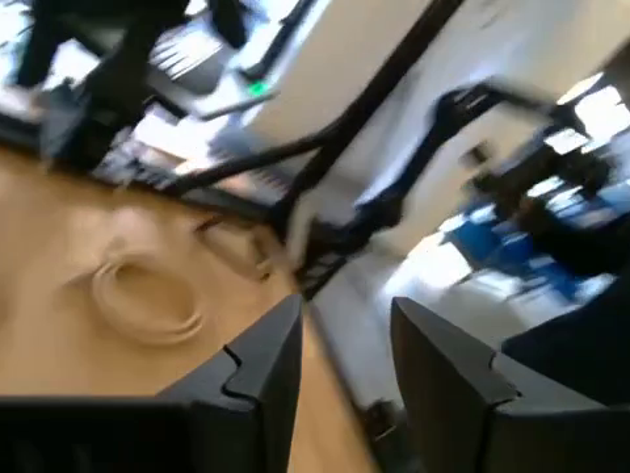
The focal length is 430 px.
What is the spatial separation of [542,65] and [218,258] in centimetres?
321.3

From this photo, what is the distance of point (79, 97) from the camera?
580mm

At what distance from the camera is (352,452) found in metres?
0.555

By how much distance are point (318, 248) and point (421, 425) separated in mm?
877

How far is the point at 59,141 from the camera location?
59.7 centimetres

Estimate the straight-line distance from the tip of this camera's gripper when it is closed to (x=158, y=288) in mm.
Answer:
493

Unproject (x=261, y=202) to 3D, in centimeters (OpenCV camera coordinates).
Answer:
(-11.0, -6.9, 87.9)

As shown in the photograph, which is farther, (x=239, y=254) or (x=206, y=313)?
(x=239, y=254)

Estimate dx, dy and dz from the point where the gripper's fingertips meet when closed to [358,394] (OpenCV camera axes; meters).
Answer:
(0.060, 0.224, 0.544)

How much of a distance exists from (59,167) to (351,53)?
3.057 metres

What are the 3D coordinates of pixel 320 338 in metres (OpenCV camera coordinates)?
(0.009, 0.169, 0.702)

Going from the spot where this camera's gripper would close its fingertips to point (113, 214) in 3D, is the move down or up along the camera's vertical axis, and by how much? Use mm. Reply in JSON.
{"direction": "up", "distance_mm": 51}

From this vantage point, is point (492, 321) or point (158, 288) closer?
point (158, 288)

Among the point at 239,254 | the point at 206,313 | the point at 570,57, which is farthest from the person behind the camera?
the point at 570,57

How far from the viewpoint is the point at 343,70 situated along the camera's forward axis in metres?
3.362

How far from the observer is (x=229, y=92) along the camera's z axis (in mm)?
1118

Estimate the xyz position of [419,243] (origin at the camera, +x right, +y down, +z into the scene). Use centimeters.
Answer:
(92.2, 6.6, 378.5)

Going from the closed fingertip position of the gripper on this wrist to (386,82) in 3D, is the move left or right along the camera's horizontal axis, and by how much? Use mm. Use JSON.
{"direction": "right", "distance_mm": 110}

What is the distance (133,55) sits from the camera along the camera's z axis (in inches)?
22.25

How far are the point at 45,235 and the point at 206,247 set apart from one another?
0.785 ft

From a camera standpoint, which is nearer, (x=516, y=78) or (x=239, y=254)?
(x=239, y=254)

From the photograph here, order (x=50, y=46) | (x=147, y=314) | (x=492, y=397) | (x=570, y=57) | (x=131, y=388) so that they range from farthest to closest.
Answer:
1. (x=570, y=57)
2. (x=50, y=46)
3. (x=147, y=314)
4. (x=131, y=388)
5. (x=492, y=397)

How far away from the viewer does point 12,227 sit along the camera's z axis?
48.2cm

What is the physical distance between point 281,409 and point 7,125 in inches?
27.10

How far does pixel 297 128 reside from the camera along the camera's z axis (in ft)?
11.874

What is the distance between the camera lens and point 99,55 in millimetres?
869

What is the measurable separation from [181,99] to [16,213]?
0.484 meters
